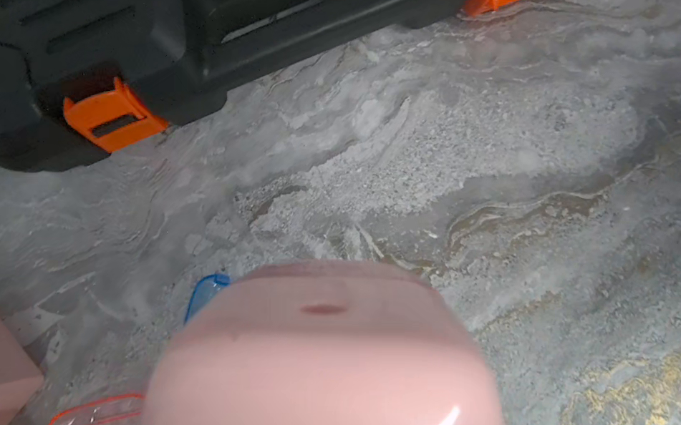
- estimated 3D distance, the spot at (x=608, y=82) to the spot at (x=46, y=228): 13.4 inches.
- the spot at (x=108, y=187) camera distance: 11.4 inches.
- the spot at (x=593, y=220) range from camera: 10.2 inches.
